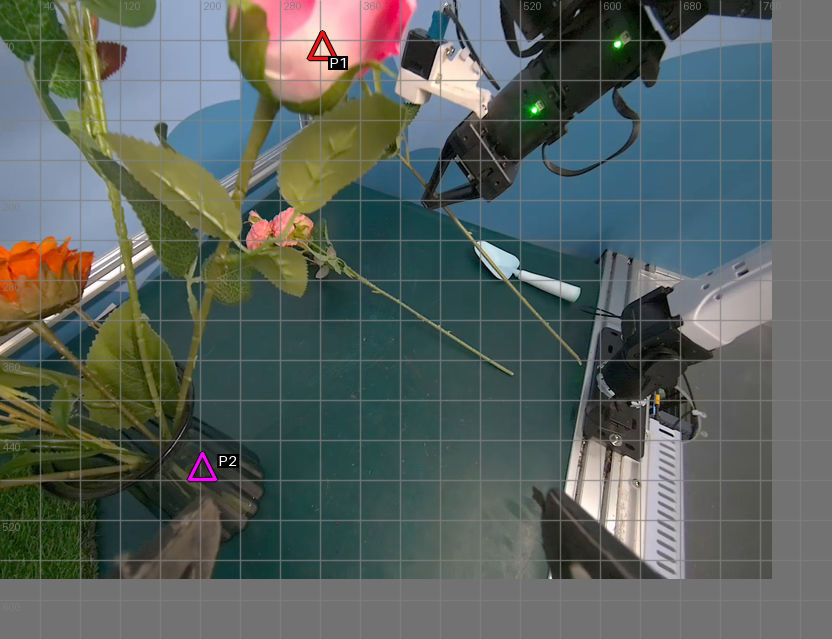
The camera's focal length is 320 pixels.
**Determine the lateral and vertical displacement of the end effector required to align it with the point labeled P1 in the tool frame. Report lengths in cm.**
left: 1.5 centimeters and up: 10.8 centimeters

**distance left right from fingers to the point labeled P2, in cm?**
left: 14.9 centimeters

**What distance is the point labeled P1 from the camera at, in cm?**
8.4 centimeters

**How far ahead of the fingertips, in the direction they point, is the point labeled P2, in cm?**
12.9 centimeters

